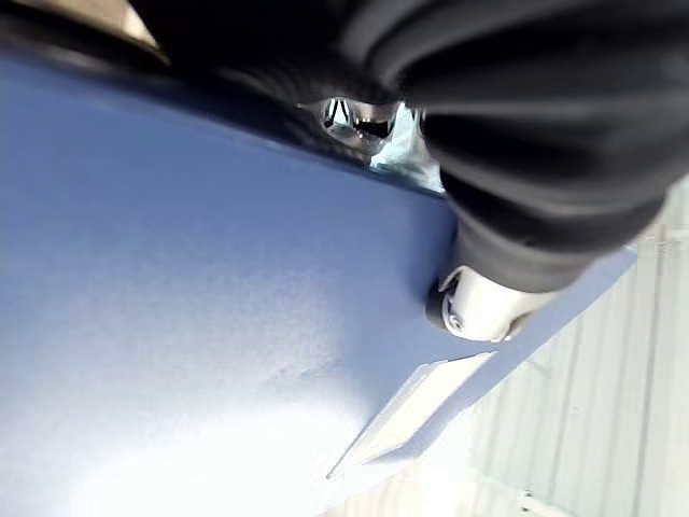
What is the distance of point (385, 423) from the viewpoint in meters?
0.172

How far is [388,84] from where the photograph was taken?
61mm

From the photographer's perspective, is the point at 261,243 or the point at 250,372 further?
the point at 250,372

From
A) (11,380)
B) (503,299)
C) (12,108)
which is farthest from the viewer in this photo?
(503,299)

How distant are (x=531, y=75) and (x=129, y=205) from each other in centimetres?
6.1

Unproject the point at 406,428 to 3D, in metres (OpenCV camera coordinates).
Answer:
(0.030, 0.092, 0.191)

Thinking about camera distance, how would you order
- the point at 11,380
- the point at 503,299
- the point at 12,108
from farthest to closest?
the point at 503,299, the point at 11,380, the point at 12,108

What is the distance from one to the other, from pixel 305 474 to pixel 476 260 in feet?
0.470

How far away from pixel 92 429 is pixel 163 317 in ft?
0.121

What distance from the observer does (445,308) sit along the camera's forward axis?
0.321ft

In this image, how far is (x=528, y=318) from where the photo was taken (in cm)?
8.8

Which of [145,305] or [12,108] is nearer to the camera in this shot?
[12,108]

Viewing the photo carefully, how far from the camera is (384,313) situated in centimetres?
10.1

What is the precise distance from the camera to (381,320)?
10.2 centimetres

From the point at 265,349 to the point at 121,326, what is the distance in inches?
1.28

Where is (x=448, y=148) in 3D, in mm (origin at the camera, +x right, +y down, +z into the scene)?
(17, -22, 60)

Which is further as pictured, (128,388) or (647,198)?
(128,388)

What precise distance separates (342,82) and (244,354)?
6.6cm

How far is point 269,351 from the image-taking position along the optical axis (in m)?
0.086

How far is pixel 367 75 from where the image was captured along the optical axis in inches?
2.38

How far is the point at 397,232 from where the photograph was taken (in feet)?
0.259

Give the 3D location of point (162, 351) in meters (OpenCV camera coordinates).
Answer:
(-0.041, 0.018, 0.070)

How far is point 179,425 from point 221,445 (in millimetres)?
22
